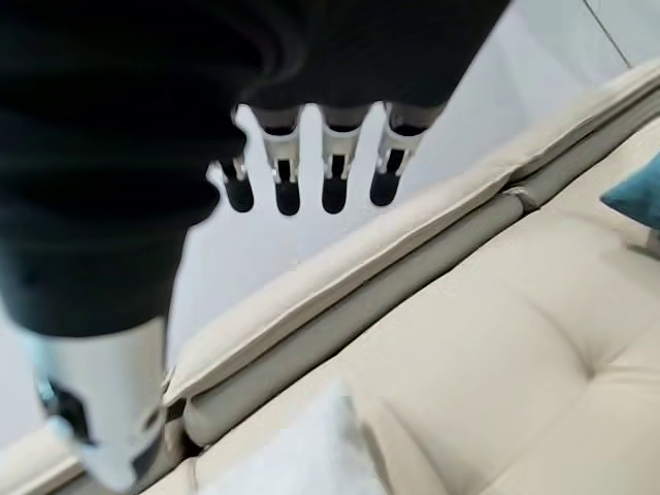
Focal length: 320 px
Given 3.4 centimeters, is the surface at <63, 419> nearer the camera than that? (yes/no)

No.

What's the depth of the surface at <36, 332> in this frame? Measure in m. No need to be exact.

Around 0.06 meters.

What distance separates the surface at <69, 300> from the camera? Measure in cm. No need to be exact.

Around 6 centimeters.

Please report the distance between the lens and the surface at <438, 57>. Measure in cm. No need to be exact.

Around 7 centimeters.

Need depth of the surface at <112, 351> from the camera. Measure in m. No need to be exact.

Around 0.07 meters.

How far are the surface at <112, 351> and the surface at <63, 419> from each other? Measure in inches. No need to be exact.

Around 1 inch.

